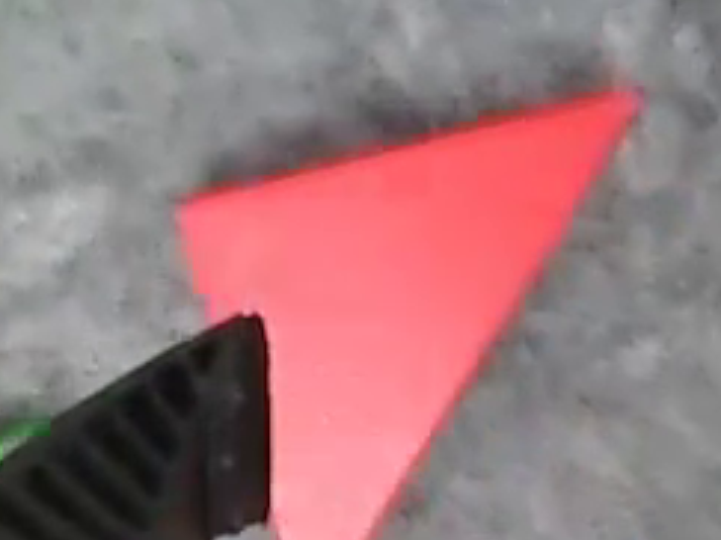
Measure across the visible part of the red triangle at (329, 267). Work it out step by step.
Actual size ≈ 4.7 cm
Endpoints: (207, 190), (480, 363)
Apparent size = √((480 - 207)² + (363 - 190)²) = 323 px
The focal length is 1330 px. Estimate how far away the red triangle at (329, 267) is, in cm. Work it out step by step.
Distance from the camera = focal length · actual size / apparent size = 1330 · 4.7 / 323 = 19.4 cm
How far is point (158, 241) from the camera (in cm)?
20.3
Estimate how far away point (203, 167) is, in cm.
19.9
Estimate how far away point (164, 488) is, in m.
0.103
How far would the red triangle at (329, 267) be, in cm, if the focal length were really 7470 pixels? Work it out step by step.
Distance from the camera = focal length · actual size / apparent size = 7470 · 4.7 / 323 = 108.7 cm
